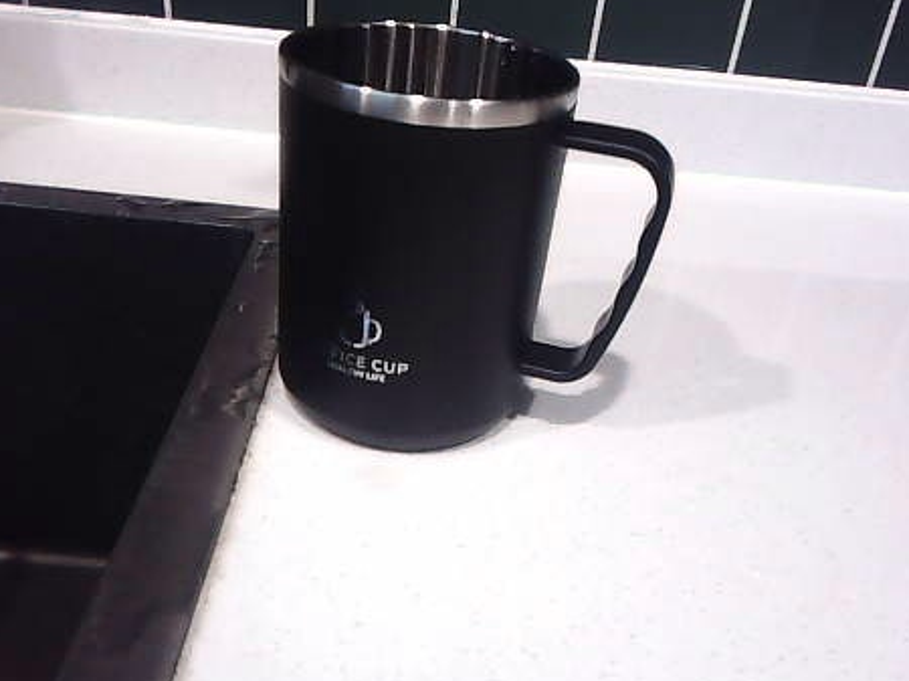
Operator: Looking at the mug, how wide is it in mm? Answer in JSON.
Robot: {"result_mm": 110}
